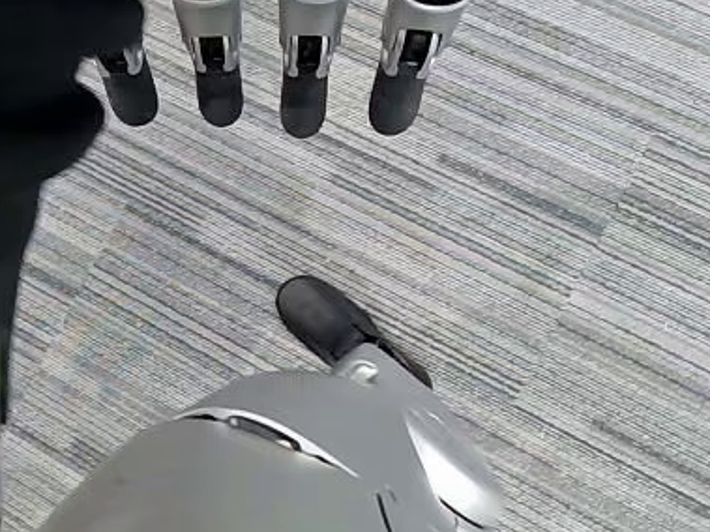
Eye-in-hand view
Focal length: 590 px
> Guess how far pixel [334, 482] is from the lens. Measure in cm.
19.1 cm
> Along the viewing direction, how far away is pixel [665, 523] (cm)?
60.2 cm
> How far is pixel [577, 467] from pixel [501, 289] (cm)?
17.7 cm
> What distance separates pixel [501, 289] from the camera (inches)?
23.8 in
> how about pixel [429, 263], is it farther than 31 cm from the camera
yes
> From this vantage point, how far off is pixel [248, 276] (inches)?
23.8 in
